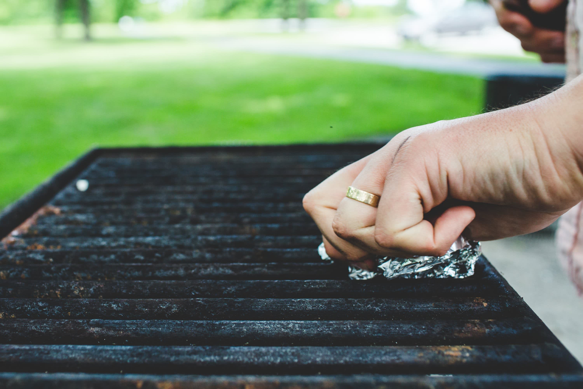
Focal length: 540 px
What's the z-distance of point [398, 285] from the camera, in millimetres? 337 millimetres, roughly.
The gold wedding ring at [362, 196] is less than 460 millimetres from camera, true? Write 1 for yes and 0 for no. 1
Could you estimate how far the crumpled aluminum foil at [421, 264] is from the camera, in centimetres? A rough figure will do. Somewhere near 33 centimetres.
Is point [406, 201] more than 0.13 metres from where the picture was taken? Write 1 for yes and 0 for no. 1
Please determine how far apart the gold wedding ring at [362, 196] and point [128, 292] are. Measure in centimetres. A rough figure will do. I get 16 centimetres.
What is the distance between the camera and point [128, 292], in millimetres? Point [128, 292] sits about 340 millimetres away.
